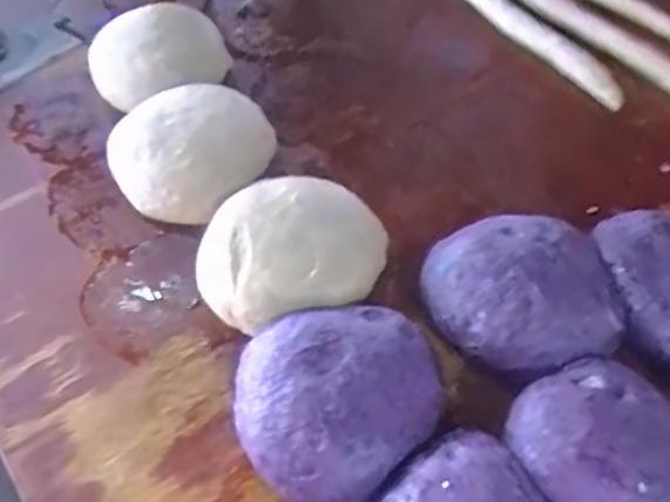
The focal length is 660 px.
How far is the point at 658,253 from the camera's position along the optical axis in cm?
59.2

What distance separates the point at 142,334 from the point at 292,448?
0.197 metres

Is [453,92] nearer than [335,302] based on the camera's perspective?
No

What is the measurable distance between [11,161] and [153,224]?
7.73 inches

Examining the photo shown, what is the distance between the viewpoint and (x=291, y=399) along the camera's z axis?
50.4 cm

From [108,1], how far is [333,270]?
0.623m

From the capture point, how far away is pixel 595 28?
81.4 cm

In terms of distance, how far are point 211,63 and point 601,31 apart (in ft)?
1.542

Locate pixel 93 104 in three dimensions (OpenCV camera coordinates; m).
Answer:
(-0.290, -0.175, 0.774)

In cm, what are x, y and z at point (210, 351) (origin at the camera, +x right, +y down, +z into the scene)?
(-11.4, 9.1, 59.4)

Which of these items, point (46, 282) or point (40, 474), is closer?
point (40, 474)

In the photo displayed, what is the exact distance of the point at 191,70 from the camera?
79.9 cm

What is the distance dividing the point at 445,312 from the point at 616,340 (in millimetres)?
138

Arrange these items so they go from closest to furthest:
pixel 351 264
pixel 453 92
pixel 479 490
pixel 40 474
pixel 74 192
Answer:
pixel 479 490, pixel 40 474, pixel 351 264, pixel 74 192, pixel 453 92

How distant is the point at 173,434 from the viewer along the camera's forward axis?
21.43 inches

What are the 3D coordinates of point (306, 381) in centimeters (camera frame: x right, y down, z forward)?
(-2.2, 10.1, 51.0)

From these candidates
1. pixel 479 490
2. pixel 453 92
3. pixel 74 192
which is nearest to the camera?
pixel 479 490

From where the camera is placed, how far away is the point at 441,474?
0.480 metres

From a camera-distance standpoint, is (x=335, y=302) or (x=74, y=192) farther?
(x=74, y=192)

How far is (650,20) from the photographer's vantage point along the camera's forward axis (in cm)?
81.7

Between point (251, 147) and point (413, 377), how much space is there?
0.277 m

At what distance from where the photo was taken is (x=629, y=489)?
471 mm

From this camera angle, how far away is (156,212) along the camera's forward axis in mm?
653
